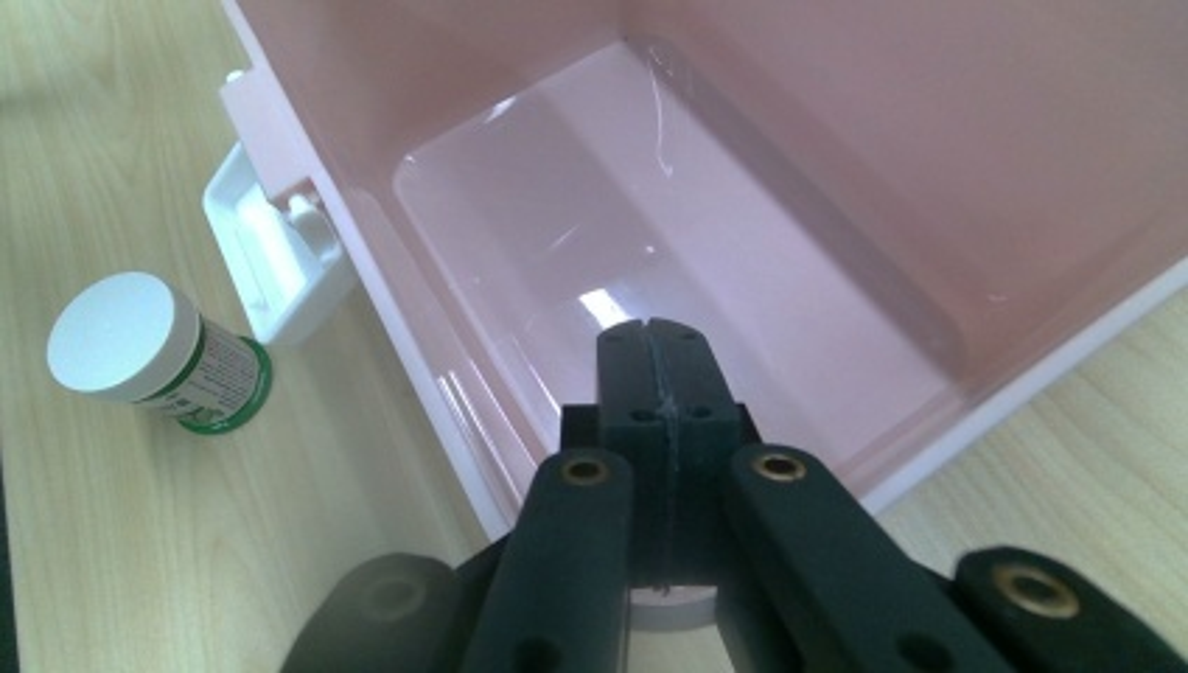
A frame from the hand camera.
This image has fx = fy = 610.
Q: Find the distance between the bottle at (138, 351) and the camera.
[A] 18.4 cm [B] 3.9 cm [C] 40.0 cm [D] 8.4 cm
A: A
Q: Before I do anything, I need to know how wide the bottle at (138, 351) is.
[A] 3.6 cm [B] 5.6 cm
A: A
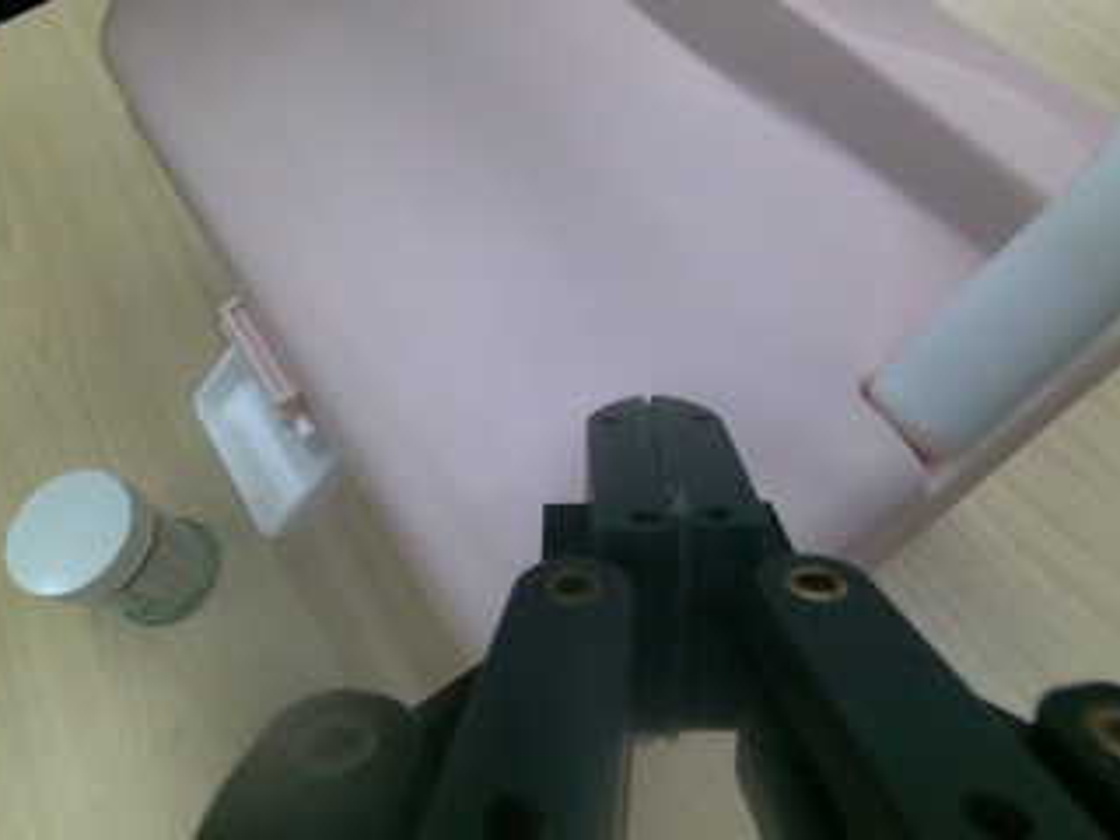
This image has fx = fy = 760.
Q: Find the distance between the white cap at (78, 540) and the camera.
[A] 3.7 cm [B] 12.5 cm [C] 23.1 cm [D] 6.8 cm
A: C
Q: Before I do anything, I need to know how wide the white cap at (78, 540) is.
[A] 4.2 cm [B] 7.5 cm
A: A
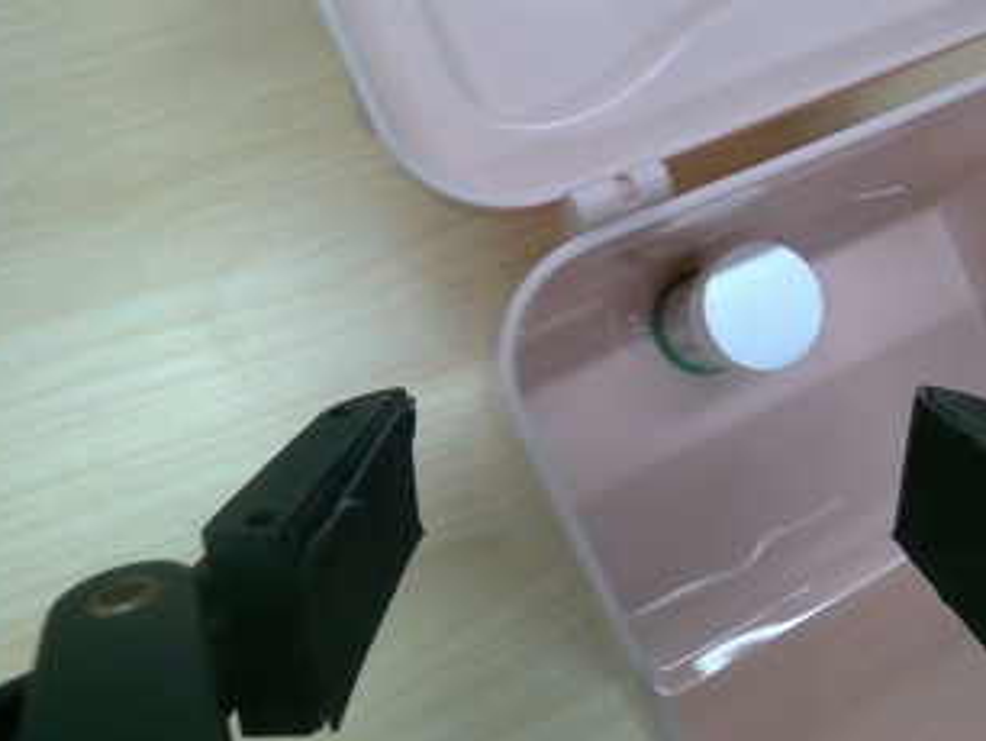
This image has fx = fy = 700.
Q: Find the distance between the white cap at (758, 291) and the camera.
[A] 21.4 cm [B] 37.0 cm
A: A
